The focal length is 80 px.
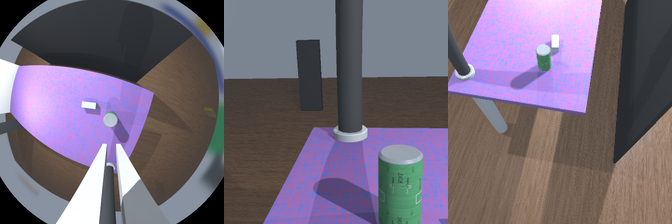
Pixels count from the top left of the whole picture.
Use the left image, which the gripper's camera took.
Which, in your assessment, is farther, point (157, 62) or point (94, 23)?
point (157, 62)

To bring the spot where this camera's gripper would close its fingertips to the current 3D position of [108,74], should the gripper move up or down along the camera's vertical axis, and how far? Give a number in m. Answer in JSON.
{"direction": "up", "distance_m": 0.628}

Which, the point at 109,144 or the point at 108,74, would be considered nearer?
the point at 109,144

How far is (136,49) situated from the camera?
434mm

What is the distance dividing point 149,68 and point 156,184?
2.80 metres

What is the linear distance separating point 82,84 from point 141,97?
0.38 m

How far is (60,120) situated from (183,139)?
222.7 centimetres

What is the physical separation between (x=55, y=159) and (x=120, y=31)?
226.9cm

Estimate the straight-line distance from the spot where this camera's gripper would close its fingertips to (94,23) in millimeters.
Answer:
602

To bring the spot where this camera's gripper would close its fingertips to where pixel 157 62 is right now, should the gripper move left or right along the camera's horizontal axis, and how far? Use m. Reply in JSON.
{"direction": "right", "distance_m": 0.355}

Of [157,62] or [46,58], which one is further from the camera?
[46,58]

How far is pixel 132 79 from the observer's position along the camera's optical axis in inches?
41.56

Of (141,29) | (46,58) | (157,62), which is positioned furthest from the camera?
(46,58)

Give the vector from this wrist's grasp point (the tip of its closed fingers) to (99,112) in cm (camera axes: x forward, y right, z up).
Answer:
(38.5, -7.5, 3.8)

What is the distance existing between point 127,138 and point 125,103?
0.22 m

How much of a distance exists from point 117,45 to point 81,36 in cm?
29.1

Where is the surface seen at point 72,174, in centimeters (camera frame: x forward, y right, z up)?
(133.2, -92.0, -147.7)

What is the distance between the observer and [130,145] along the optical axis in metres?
0.50

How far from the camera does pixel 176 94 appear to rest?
1.18 meters

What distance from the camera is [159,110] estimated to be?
1200 millimetres

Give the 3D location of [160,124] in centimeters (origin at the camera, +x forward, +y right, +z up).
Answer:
(122.3, 84.4, -22.1)

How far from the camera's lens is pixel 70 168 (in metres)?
1.31

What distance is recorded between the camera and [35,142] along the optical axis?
126.7cm

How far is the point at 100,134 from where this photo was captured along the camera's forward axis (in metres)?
0.49

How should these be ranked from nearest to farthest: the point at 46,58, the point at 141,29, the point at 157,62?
the point at 141,29
the point at 157,62
the point at 46,58

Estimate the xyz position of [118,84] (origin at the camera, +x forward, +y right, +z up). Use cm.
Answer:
(46.2, 4.2, 16.4)

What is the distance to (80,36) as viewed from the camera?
395 mm
